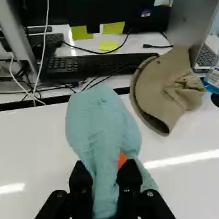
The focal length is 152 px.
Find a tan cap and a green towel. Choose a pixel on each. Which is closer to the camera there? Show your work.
Tan cap: at (169, 92), depth ≈ 42.1 cm
Green towel: at (101, 124), depth ≈ 12.3 cm
Comparison: 12.3 < 42.1
Closer: green towel
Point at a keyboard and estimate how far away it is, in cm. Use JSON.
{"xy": [85, 64], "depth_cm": 51.0}
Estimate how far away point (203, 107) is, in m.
0.43
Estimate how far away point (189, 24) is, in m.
0.51
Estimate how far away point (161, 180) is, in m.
0.31
